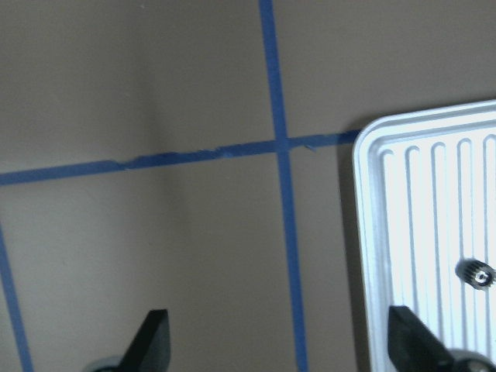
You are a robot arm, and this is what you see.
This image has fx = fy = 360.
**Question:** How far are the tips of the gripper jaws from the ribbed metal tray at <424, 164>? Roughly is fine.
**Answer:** 19 cm.

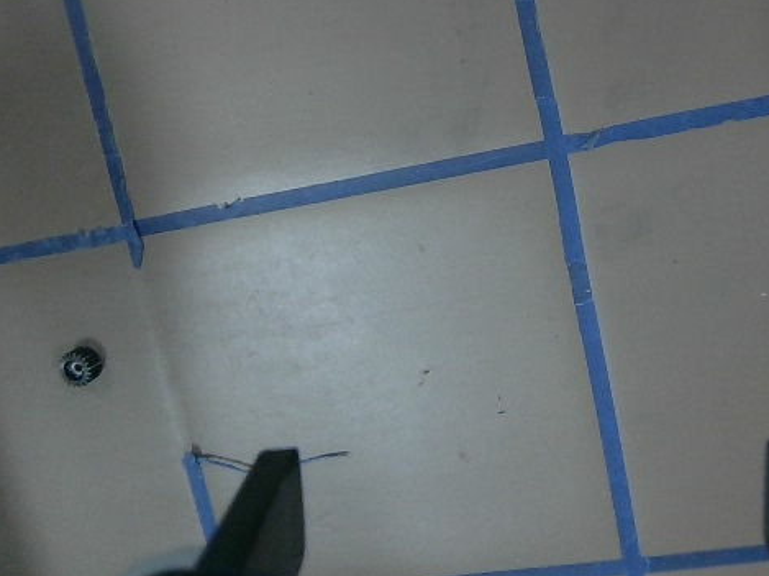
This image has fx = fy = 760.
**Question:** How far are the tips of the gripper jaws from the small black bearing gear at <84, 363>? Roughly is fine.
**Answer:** 38 cm.

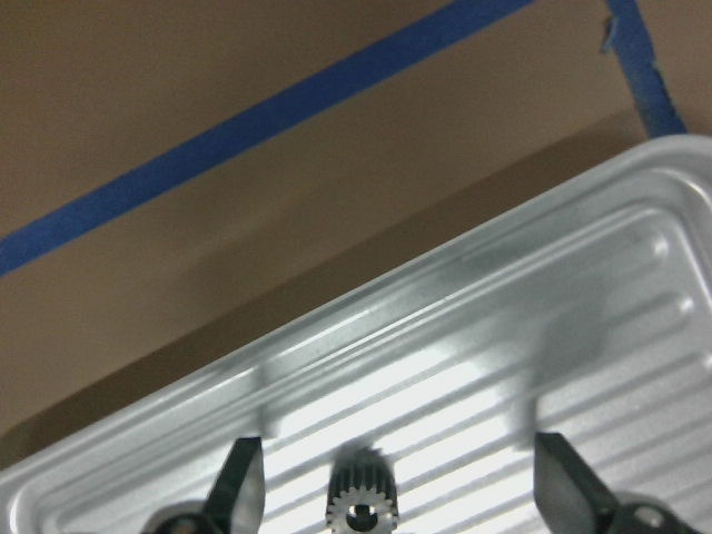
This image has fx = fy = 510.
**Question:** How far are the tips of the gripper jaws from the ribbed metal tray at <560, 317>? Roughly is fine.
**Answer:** 7 cm.

